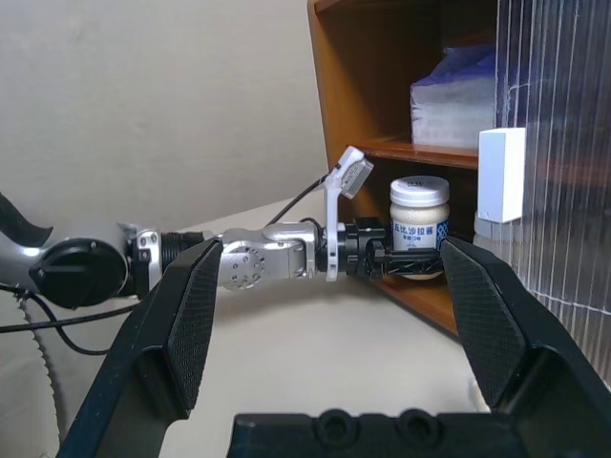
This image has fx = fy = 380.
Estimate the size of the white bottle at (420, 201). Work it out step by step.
Actual size ≈ 7.4 cm
Endpoints: (420, 176), (420, 247)
Size in pixels = 247 − 176 = 71 px
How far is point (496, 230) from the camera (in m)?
0.274
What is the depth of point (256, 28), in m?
0.902
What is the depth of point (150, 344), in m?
0.067
